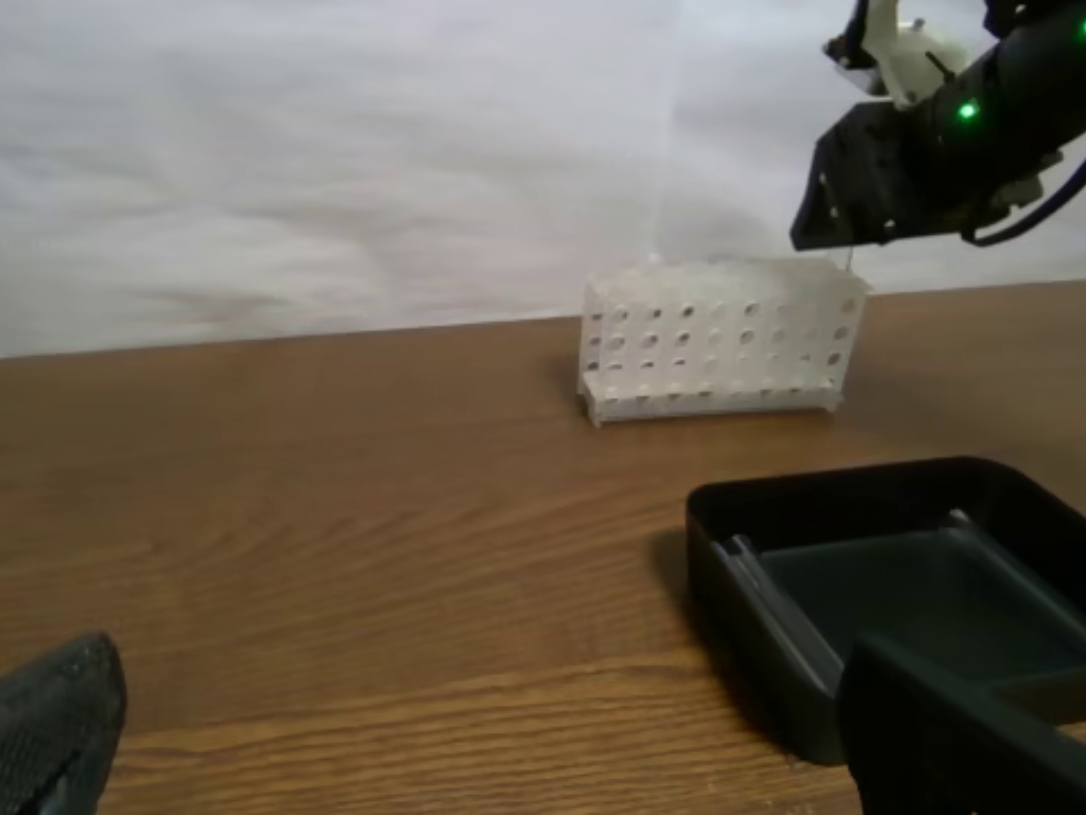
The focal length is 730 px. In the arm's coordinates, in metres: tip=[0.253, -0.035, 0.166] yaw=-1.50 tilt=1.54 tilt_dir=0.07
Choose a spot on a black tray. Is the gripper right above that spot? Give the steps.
Black tray: pixel (926, 553)
Going straight down, the gripper lands: below the picture
Gap right in the picture ≈ 0.227 m
Gap up in the picture ≈ 0.236 m
Picture right, in the arm's axes = (cos(yaw), sin(yaw)) = (cos(-1.50), sin(-1.50)) = (0.071, -0.997)
Picture up, in the arm's axes = (-sin(yaw), cos(yaw)) = (0.997, 0.071)
Move = gap right × picture right + gap up × picture up = 0.227 × (0.071, -0.997) + 0.236 × (0.997, 0.071) = (0.251, -0.210) m
New position = tip + move = (0.253, -0.035) + (0.251, -0.210) = (0.504, -0.245) m
Length of the move = √(0.251² + (-0.210)²) = 0.327 m
Lined up (within 0.02 m)? 0.327 ≥ 0.02, so no
